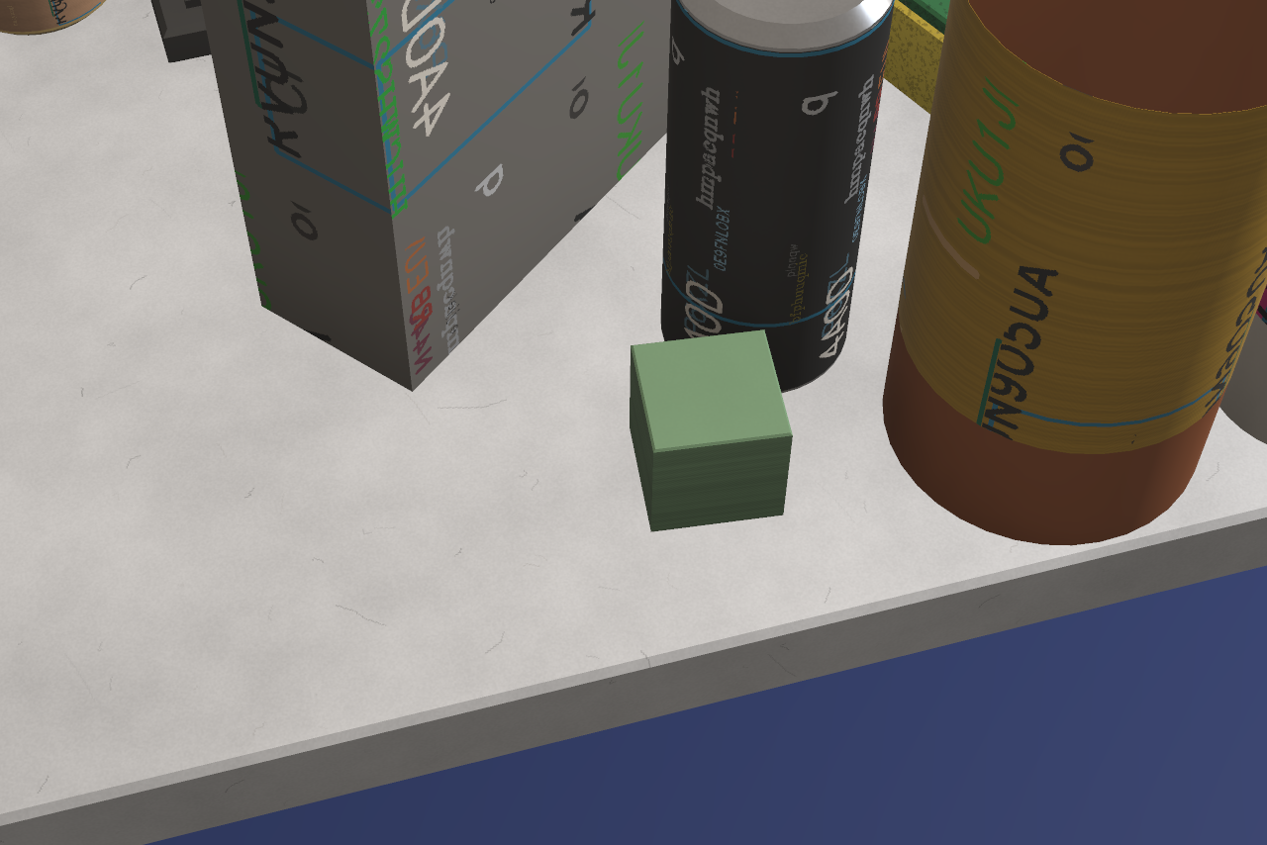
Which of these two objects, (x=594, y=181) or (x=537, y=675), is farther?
(x=594, y=181)

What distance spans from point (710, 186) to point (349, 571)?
0.137 metres

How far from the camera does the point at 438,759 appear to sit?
0.521 meters

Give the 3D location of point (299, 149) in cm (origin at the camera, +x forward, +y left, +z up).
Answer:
(51.6, 8.5, 6.9)

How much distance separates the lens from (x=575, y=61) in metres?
0.558

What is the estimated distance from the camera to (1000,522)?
0.536m

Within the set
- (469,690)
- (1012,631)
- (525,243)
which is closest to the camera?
(469,690)

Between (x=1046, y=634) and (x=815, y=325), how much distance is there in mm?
759

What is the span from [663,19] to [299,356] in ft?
0.472

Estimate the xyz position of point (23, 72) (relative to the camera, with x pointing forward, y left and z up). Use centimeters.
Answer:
(64.7, 19.4, 11.1)

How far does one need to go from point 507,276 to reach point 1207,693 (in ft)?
2.571

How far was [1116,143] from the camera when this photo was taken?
1.397ft

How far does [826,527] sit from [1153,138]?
15.8 centimetres

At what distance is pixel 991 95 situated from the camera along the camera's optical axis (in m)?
0.440

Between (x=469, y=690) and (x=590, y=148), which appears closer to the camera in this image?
(x=469, y=690)

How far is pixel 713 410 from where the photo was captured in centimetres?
51.9

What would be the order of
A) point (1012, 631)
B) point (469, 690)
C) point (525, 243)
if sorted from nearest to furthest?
1. point (469, 690)
2. point (525, 243)
3. point (1012, 631)

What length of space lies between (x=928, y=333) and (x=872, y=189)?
12.0 centimetres

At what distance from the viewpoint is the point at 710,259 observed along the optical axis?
1.727 feet

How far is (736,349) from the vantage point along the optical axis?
0.532m

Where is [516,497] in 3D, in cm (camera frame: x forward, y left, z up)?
(54.6, 3.1, -2.0)

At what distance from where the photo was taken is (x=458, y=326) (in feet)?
1.877

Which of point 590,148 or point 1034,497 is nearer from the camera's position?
point 1034,497
